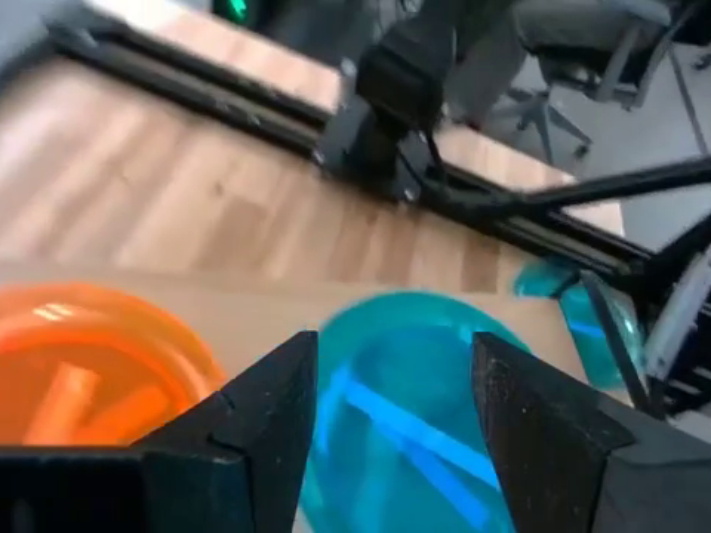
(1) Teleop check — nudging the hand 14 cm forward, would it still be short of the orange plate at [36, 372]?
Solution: no
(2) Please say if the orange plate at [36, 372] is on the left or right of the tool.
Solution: left
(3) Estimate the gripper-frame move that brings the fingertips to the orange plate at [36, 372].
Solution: left: 14.9 cm, down: 5.6 cm, forward: 8.0 cm
